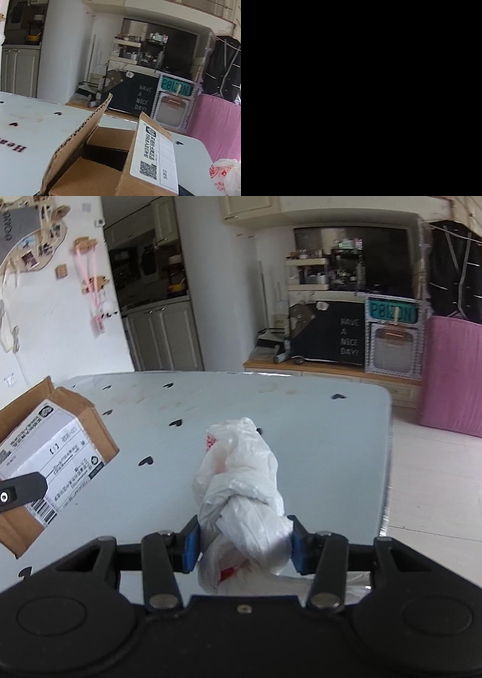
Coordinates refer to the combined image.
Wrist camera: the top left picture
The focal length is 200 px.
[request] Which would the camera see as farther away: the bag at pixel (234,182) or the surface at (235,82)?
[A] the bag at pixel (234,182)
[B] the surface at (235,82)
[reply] B
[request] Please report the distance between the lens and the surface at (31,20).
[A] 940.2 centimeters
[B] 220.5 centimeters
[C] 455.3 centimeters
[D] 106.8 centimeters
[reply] B
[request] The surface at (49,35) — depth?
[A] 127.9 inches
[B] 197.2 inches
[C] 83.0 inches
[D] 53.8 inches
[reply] C
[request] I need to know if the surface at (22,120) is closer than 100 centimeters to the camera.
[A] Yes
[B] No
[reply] A
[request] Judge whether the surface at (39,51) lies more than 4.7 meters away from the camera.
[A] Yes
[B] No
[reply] B
